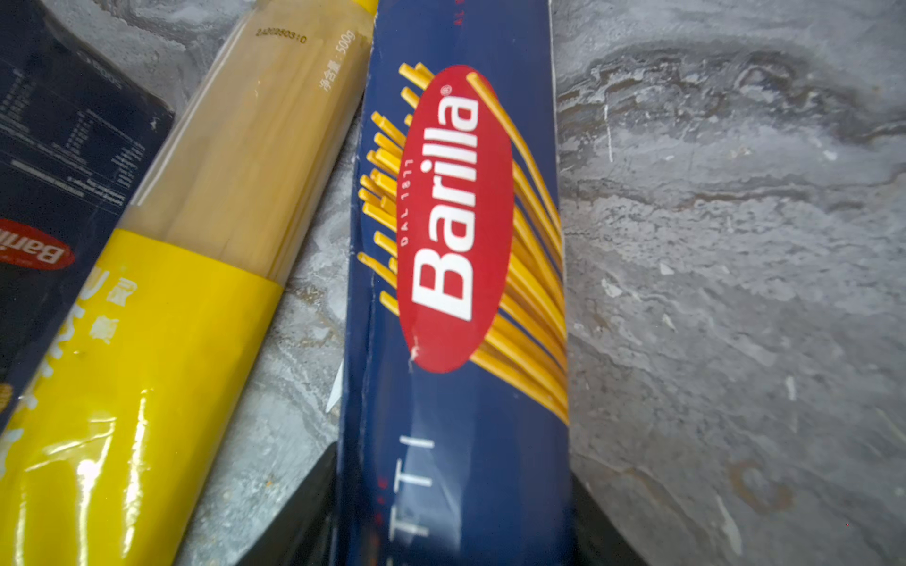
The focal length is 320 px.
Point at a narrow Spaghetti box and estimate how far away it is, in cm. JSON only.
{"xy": [454, 464], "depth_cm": 6.2}
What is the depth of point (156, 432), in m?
0.105
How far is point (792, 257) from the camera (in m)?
0.104
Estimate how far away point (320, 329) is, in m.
0.129
